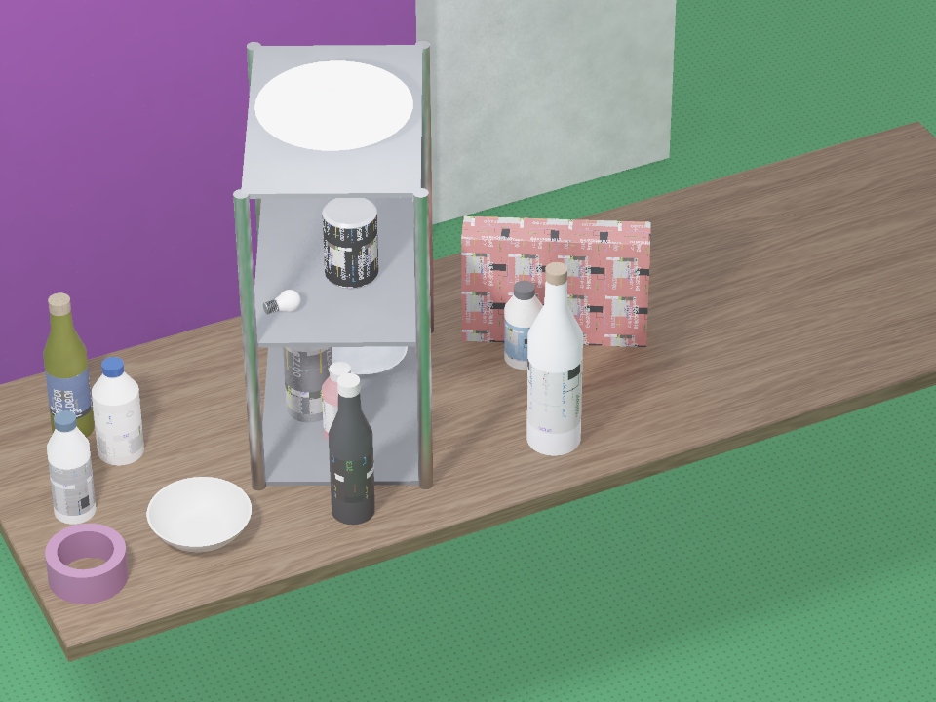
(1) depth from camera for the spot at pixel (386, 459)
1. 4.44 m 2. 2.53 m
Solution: 1. 4.44 m
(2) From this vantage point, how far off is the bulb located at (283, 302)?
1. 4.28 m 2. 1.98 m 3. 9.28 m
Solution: 1. 4.28 m
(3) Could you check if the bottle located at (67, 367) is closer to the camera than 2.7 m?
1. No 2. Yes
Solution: 1. No
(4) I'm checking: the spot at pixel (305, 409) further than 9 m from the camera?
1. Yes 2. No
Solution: 2. No
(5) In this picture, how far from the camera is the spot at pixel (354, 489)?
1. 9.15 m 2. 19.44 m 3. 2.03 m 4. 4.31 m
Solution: 4. 4.31 m
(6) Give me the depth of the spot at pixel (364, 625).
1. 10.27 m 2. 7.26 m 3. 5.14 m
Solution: 3. 5.14 m
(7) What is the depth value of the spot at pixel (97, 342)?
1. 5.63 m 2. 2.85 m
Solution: 1. 5.63 m
